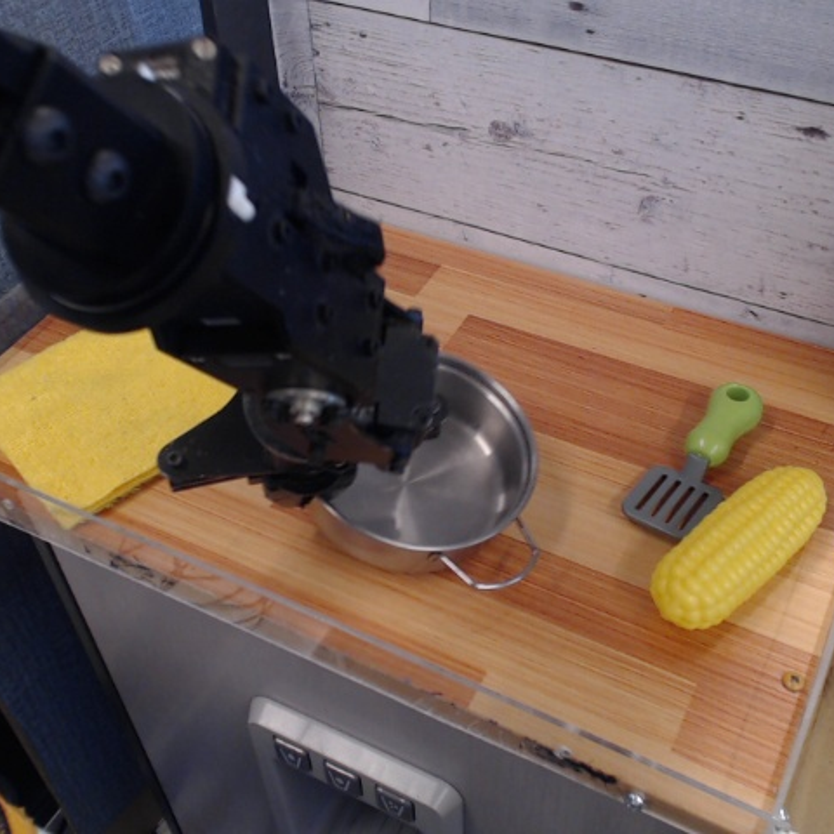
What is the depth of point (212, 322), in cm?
22.8
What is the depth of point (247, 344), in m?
0.229
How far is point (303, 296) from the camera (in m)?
0.224
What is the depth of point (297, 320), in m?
0.221
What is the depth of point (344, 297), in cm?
24.3
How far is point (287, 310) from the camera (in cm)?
21.7
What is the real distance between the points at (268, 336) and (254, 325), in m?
0.005
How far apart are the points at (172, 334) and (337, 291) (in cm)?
3.8
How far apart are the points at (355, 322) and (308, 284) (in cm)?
2.3
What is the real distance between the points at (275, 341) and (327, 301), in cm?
1.6
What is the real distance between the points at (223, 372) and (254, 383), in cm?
0.9
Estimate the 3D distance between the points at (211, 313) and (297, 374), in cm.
2.9
